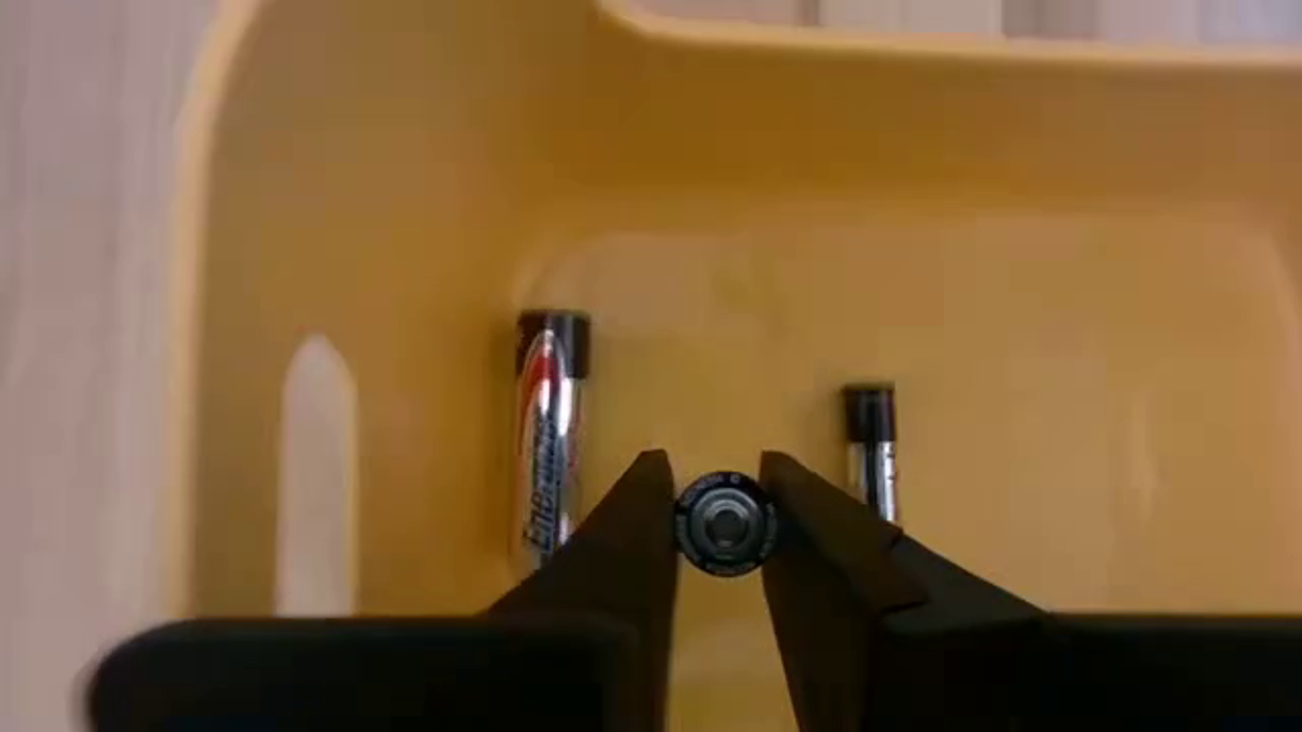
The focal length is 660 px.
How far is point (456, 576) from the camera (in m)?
0.13
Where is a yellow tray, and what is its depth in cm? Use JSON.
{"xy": [979, 220], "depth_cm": 13.9}
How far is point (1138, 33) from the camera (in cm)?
14.5
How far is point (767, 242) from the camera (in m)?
0.14
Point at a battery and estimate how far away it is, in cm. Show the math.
Position in the image: (554, 336)
Edge pixels: (515, 441), (578, 443)
Apparent size = sqrt((578 - 515)^2 + (443 - 441)^2) = 63 px
True size: about 1.2 cm
Depth = focal length * true size / apparent size = 660 * 1.2 / 63 = 12.6 cm
